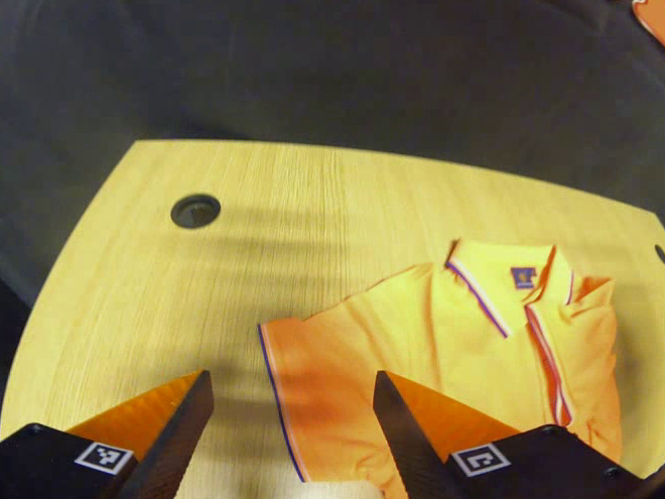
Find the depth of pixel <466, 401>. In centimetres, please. 21.9 centimetres
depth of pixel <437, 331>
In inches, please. 10.3 inches
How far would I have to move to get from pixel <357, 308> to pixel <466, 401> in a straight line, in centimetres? 13.1 centimetres
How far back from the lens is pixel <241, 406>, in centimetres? 20.9 centimetres
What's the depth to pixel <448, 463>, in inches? 2.8 inches
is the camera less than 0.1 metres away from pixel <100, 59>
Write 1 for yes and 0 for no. 0
